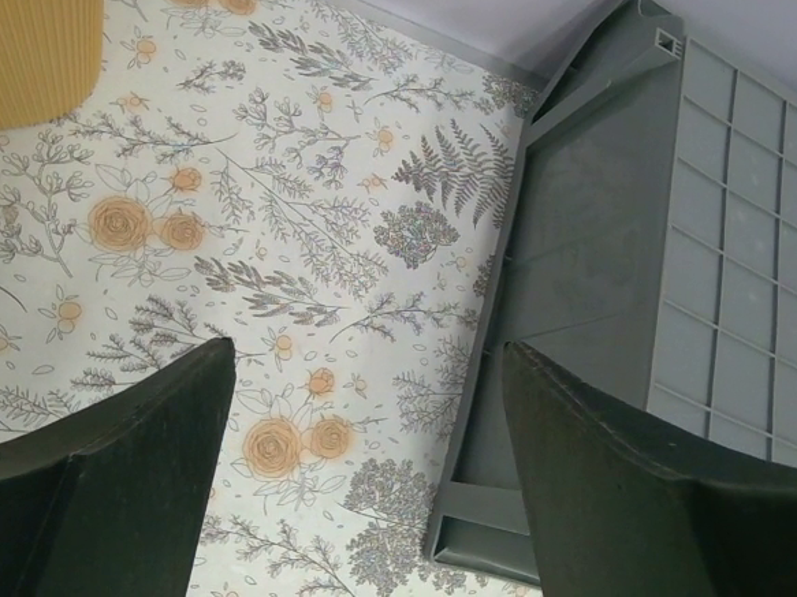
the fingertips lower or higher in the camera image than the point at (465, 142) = lower
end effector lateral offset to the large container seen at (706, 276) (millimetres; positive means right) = 204
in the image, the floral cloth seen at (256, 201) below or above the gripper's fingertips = above
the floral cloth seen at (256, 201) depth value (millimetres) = 435
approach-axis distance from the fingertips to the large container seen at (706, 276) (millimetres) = 148
